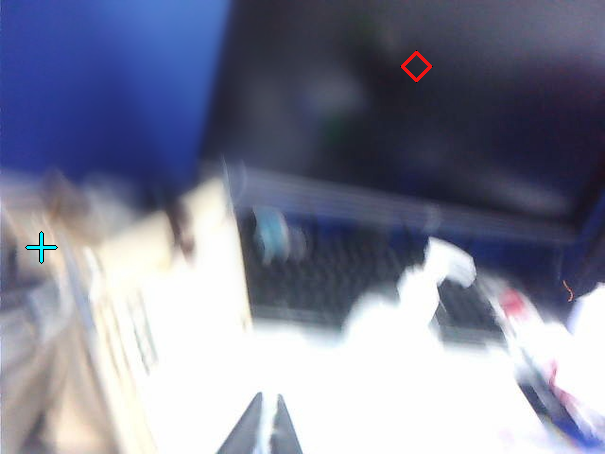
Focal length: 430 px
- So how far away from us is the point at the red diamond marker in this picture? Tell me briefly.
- Depth: 45.5 centimeters.
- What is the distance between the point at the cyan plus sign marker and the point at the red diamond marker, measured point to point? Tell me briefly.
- Roughly 43.4 centimeters in a straight line.
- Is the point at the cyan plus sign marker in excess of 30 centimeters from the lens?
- yes
